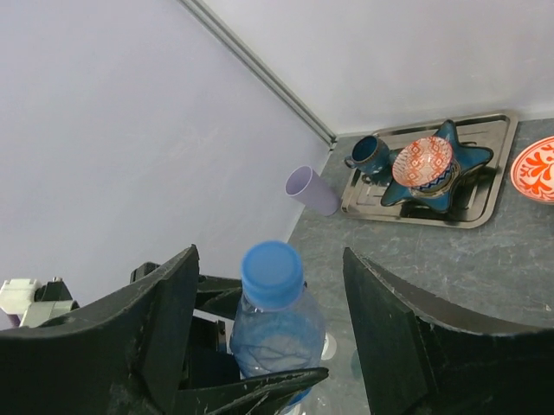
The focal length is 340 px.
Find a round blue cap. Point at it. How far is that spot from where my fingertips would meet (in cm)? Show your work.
Where the fingertips would meet: at (270, 255), depth: about 14.9 cm
Round blue cap: at (272, 264), depth: about 17.1 cm
Ahead = object depth - fingertip depth = 17.1 - 14.9 = 2.2 cm
Right of the fingertips: about 0.0 cm
Down from the fingertips: about 0.8 cm
Distance = sqrt(ahead^2 + right^2 + down^2) = sqrt(2.2^2 + 0.0^2 + 0.8^2) = 2.3 cm
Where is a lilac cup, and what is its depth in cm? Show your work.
Position in the image: (306, 188)
Edges: (291, 173), (332, 214)
Size in the image = sqrt((332 - 291)^2 + (214 - 173)^2) = 58 px
Physical size: about 14.4 cm
Distance from the camera = focal length * physical size / size in the image = 340 * 14.4 / 58 = 84.4 cm
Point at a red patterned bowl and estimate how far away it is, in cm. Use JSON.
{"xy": [531, 173], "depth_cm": 53.2}
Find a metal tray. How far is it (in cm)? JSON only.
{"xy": [491, 130], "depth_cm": 65.1}
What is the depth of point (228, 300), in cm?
26.0
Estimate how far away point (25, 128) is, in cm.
63.7
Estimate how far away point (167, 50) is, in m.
0.772
